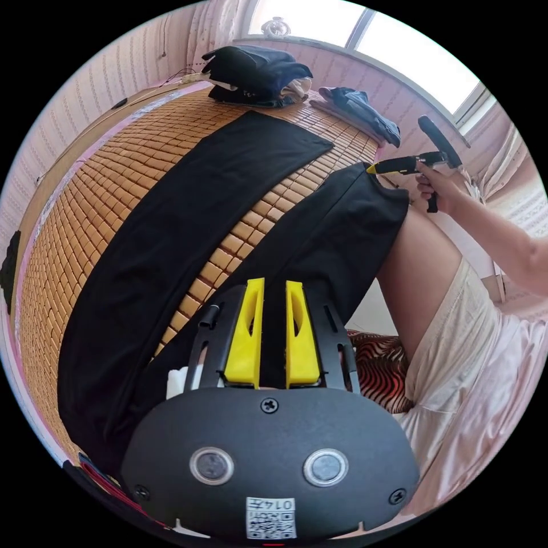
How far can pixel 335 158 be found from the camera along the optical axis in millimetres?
330

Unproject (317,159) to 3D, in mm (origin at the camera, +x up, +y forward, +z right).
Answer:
(288, 314, 99)

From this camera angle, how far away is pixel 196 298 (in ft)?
0.681

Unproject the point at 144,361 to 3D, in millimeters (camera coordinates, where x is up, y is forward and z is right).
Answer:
(-115, 163, -188)

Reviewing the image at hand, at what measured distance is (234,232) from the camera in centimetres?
23.8

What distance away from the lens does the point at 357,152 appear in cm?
36.0

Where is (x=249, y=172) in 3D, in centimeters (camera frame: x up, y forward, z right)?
(20.9, 26.9, -5.3)

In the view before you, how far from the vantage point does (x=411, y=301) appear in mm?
242

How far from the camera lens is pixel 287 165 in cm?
29.0

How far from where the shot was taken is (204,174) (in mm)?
254

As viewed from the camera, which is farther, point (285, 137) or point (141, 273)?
point (285, 137)

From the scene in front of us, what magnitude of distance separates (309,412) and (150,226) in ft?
1.043

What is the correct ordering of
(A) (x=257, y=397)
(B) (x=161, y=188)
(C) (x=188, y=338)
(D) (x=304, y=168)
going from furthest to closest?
(D) (x=304, y=168)
(B) (x=161, y=188)
(C) (x=188, y=338)
(A) (x=257, y=397)

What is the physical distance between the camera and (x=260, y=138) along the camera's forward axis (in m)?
0.304

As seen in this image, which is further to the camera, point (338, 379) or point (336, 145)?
point (336, 145)

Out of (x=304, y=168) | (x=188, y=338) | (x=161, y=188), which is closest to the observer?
(x=188, y=338)

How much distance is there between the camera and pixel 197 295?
8.22 inches

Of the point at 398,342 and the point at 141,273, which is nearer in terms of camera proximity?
the point at 141,273

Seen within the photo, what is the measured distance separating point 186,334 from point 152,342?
0.189 ft

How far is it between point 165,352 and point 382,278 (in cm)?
43.8

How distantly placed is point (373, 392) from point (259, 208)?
1.485ft

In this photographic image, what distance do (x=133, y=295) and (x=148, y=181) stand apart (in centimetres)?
25.1

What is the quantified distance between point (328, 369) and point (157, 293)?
0.236m
